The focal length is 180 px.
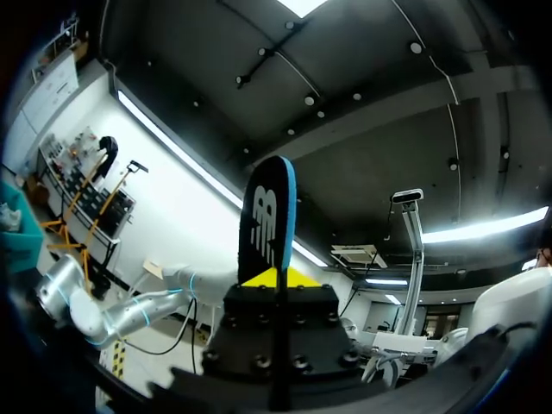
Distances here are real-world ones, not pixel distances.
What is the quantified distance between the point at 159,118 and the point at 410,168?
3.960 metres

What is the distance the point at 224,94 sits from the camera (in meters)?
2.347

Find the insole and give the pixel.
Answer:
(268,216)

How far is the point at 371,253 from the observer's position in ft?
10.644

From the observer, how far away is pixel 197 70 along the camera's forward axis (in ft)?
6.741

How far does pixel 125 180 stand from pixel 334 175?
305.5 cm

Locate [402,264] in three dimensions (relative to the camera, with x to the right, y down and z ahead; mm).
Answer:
(3104, 1549, 3648)

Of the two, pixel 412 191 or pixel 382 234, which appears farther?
pixel 382 234

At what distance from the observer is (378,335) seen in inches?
16.51

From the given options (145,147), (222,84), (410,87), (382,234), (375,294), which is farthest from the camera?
(375,294)

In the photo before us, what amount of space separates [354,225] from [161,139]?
13.603 ft

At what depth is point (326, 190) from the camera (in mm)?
3201

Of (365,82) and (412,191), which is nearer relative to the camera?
(412,191)

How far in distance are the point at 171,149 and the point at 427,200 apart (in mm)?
4421

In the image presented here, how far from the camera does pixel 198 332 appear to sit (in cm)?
239.2

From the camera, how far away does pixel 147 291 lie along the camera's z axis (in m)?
2.168

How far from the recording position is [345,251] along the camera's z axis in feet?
11.782

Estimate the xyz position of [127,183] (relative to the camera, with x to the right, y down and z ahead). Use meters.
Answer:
(-2.532, -0.331, 2.212)
